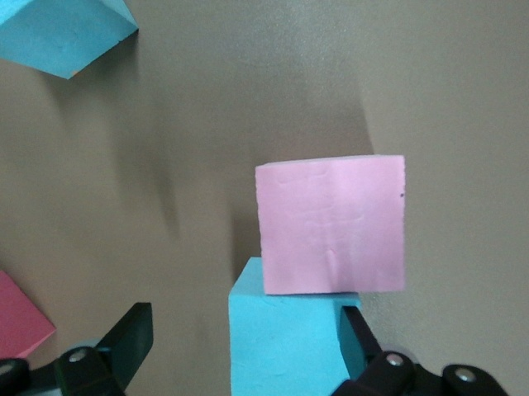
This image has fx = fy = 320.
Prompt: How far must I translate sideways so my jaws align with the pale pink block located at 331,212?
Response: 3.8 cm to the right

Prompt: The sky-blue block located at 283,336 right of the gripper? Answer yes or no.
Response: Yes

